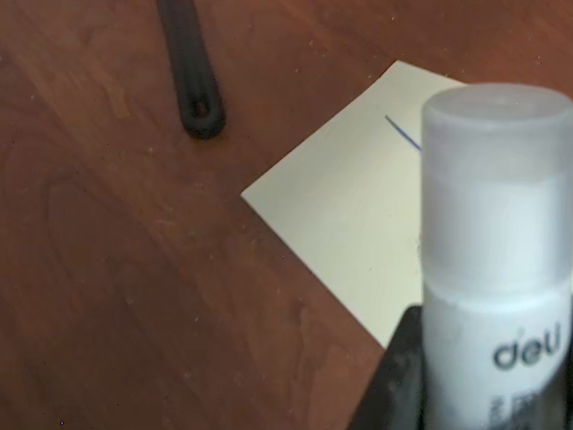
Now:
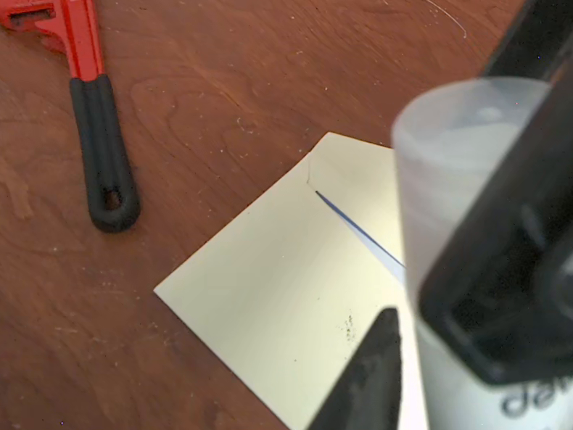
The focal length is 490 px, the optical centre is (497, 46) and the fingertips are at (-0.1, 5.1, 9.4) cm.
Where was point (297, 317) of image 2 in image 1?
[370, 230]
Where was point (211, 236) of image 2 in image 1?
[290, 150]
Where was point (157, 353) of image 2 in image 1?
[246, 251]
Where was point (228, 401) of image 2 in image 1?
[311, 299]
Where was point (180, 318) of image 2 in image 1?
[266, 222]
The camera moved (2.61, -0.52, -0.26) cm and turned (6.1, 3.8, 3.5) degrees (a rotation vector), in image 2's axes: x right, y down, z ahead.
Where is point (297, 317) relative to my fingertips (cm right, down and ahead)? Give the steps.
In image 1: (370, 230)
Lens distortion: small
With the camera's turn undone = (370, 230) rotated by (-6.1, -3.8, -3.5) degrees = (341, 306)
Disparity in x = 341 - 297 = 44 px
Pixels from centre = 341 - 497 = -156 px
Depth = (focal length * move right - pixels from centre * move ahead) / disparity = (490 * 2.61 - (-156) * (-0.26)) / 44 = (1278.9 - 40.56) / 44 = 1238.34 / 44 = 28.1 cm
Right of the camera: about -11.5 cm
Down from the camera: about 14.4 cm
From the fingertips = (right, down, depth) - fingertips = (-11.5, 14.4, 28.1) - (-0.1, 5.1, 9.4) = (-11.4, 9.3, 18.7) cm
Between the fingers? no
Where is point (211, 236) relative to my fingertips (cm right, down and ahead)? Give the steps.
In image 1: (290, 150)
Lens distortion: small
With the camera's turn undone = (290, 150) rotated by (-6.1, -3.8, -3.5) degrees = (252, 225)
Disparity in x = 252 - 211 = 41 px
Pixels from centre = 252 - 497 = -245 px
Depth = (focal length * move right - pixels from centre * move ahead) / disparity = (490 * 2.61 - (-245) * (-0.26)) / 41 = (1278.9 - 63.7) / 41 = 1215.2 / 41 = 29.6 cm
Right of the camera: about -17.3 cm
Down from the camera: about 10.7 cm
From the fingertips = (right, down, depth) - fingertips = (-17.3, 10.7, 29.6) - (-0.1, 5.1, 9.4) = (-17.2, 5.6, 20.2) cm
Between the fingers? no
